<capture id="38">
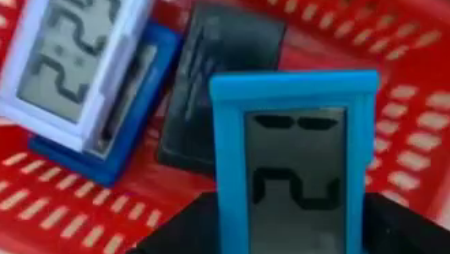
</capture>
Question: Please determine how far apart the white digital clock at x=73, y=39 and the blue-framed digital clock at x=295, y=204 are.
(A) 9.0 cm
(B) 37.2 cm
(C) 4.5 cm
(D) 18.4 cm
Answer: (A)

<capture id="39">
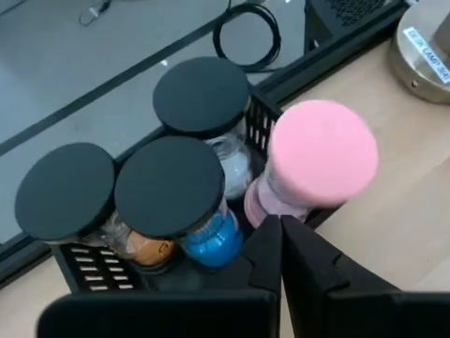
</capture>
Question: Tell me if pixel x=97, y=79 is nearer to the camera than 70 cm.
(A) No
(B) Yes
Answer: (A)

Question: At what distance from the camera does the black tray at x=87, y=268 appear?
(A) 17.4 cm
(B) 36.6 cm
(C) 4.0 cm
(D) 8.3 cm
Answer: (A)

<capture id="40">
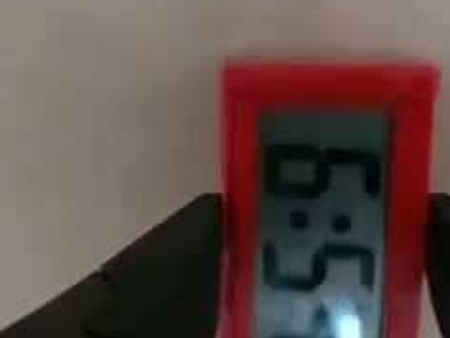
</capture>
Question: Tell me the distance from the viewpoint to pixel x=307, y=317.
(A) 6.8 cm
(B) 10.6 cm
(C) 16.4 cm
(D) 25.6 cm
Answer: (B)

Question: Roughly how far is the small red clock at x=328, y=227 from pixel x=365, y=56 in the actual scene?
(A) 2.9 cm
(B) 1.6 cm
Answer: (A)

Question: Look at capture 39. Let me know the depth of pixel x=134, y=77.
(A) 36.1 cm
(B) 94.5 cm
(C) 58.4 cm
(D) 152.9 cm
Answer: (D)

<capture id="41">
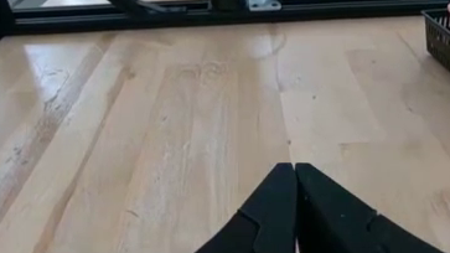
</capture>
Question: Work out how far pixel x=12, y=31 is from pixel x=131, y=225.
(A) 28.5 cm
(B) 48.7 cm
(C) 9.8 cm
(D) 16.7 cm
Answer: (B)

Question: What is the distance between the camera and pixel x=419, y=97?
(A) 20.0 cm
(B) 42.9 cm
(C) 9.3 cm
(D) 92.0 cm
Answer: (B)

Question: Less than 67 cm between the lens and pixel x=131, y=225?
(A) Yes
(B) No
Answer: (A)

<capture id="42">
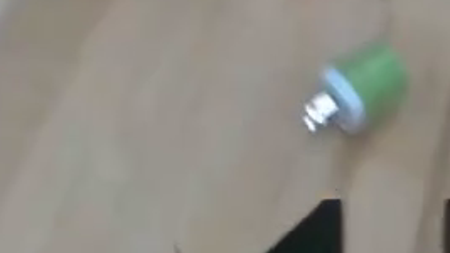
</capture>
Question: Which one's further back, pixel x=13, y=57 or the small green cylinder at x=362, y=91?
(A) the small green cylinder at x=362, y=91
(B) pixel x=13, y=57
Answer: (B)

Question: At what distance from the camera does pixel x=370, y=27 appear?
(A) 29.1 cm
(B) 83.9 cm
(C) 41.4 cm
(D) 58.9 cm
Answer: (A)

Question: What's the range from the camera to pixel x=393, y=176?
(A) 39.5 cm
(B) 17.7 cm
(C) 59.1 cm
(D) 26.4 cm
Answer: (D)

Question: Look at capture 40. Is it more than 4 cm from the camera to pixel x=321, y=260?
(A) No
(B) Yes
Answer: (B)

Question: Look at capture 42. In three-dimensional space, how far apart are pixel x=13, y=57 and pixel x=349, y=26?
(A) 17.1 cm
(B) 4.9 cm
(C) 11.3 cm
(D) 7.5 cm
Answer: (A)

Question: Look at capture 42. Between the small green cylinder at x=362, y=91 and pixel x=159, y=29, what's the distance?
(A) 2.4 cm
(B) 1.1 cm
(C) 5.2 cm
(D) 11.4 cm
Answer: (D)

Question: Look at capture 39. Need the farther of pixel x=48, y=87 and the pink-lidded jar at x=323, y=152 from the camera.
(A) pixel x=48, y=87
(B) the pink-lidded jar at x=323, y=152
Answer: (A)

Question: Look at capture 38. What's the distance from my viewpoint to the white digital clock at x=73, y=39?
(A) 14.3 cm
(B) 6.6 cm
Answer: (A)

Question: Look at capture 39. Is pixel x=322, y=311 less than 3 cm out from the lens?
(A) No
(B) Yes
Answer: (A)

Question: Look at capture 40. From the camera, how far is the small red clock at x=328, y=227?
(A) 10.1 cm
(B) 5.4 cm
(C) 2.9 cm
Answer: (A)

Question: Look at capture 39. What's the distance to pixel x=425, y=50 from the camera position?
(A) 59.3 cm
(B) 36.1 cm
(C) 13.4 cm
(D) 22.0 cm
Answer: (D)

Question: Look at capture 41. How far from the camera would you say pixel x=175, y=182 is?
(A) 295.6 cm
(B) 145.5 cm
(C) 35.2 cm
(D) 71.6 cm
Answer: (C)

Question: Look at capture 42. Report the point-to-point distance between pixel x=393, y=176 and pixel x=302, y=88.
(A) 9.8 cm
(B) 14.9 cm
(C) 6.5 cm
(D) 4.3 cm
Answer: (C)

